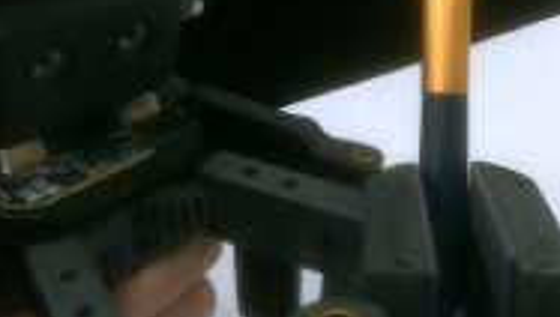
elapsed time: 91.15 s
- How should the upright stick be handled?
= Grip it gently but firmly around the dark section so it doesn't slip or get scratched.
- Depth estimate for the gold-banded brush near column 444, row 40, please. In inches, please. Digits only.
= 3.4
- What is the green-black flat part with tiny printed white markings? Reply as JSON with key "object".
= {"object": "circuit board"}
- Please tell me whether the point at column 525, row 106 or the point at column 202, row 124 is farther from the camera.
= point at column 525, row 106
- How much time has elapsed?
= 91.15 s
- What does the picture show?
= A dark mechanical gripper holds a thin rod with a gold upper part and a dark lower part, with a circuit board and someone's fingers visible on the left.
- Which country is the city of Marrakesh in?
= Marrakesh is in Morocco.
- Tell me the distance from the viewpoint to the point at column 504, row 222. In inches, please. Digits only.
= 3.1
